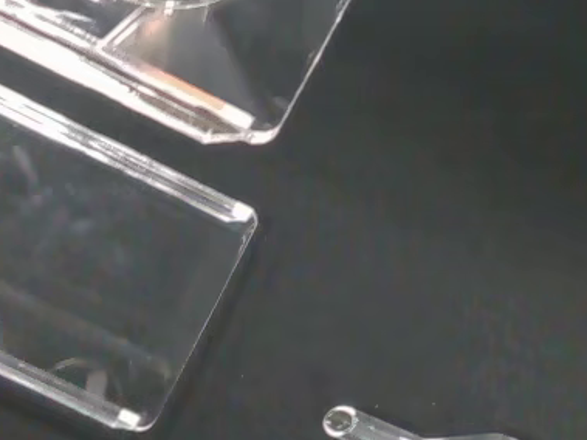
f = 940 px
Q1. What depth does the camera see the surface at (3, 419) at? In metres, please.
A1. 0.327 m.

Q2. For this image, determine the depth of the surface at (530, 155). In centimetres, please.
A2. 42.7 cm.

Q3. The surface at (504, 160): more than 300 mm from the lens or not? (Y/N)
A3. Y.

